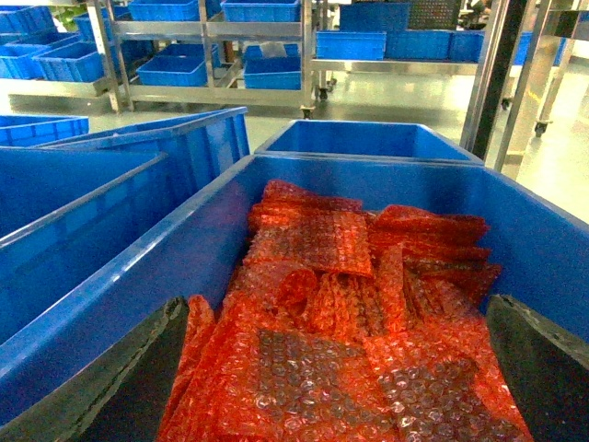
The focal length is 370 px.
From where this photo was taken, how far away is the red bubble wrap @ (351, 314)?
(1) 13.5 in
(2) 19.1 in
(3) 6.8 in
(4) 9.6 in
1
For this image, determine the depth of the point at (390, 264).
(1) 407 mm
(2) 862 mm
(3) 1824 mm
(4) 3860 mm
1
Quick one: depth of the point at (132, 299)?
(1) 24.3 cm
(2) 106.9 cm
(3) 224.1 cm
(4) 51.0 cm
1
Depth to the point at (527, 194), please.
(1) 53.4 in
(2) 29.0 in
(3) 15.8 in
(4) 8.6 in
3
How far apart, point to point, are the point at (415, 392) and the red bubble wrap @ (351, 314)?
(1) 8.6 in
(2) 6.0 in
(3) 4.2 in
3
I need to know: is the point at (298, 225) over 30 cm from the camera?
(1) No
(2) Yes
2
